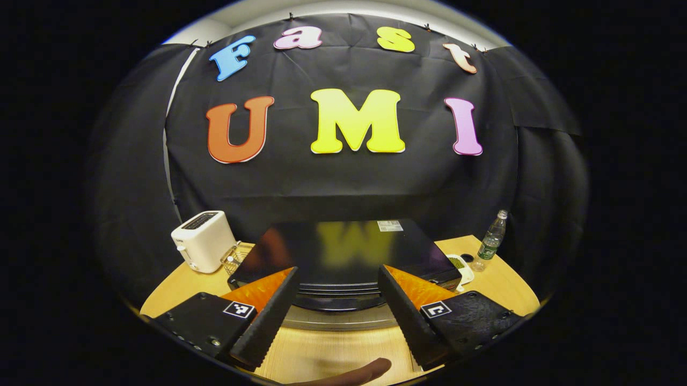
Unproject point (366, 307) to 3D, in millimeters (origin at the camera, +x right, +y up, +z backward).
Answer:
(28, -140, -152)

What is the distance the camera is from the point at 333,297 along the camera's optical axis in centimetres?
16.4

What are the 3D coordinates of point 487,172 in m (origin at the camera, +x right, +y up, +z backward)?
(0.645, 0.120, -0.550)

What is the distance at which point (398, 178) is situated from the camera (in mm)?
567

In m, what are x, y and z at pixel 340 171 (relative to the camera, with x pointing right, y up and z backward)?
(-0.006, 0.093, -0.567)

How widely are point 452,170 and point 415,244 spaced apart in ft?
1.566

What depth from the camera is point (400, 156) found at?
1.830 ft

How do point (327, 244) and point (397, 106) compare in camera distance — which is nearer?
point (327, 244)

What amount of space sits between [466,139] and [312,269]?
28.61 inches

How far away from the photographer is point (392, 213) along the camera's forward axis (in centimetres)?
58.6

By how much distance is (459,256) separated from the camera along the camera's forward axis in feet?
1.297

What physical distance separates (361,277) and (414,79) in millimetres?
809

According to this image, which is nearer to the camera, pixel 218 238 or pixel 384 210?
pixel 218 238

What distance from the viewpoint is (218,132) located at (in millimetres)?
504

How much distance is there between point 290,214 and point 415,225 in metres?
0.424

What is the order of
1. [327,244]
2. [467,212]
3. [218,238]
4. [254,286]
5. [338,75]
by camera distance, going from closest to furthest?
1. [254,286]
2. [327,244]
3. [218,238]
4. [338,75]
5. [467,212]

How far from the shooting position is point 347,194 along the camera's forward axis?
57.2 centimetres

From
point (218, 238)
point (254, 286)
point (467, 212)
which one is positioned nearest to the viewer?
point (254, 286)

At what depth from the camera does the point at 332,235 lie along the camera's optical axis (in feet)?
0.966

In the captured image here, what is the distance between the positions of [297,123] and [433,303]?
629mm

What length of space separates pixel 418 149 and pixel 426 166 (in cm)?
7.9

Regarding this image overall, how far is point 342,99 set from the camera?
1.757 feet

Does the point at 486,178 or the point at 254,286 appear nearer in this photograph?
the point at 254,286
